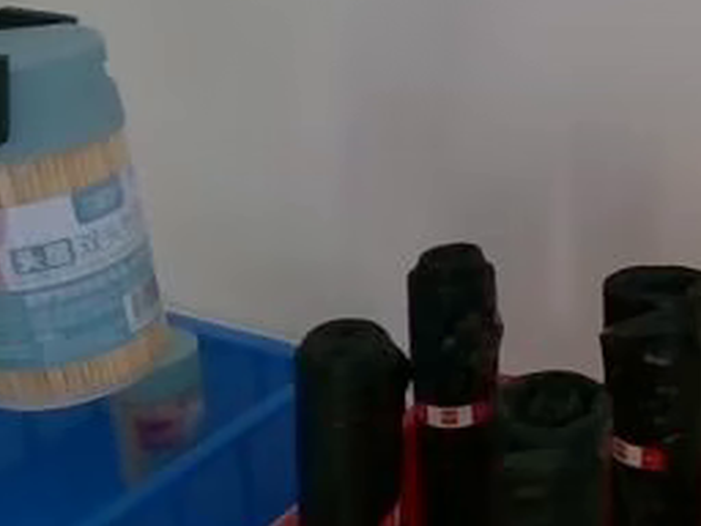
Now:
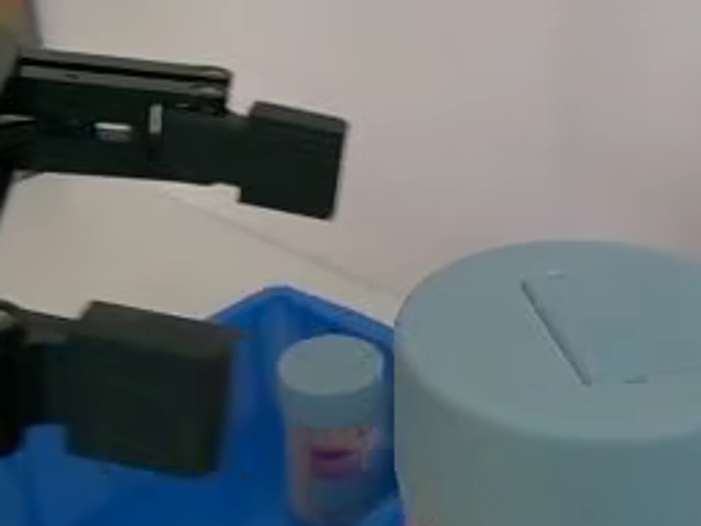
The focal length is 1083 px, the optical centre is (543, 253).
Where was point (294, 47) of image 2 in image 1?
hidden
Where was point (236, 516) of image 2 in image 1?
[73, 500]
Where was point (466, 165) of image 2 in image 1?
[275, 185]
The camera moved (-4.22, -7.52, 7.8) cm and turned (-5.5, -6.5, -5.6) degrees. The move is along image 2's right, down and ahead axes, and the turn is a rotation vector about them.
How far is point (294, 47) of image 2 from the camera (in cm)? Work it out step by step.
Match in image 1: hidden, so can't triangulate
Depth by eye ≈ 68.7 cm
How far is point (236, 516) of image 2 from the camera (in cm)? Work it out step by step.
Match in image 1: (73, 500)
Lens distortion: small
Without the rotation = (73, 500) rotated by (5.5, 6.5, 5.6) degrees = (203, 347)
Parallax in y = 347 - 516 = -169 px
Pixels from centre = 347 - 253 = 94 px
Depth = (focal length * move down - pixels from centre * move ahead) / parallax = (1083 * (-7.52) - 94 * 7.8) / (-169) = (-8144.16 - 733.2) / (-169) = -8877.36 / (-169) = 52.5 cm
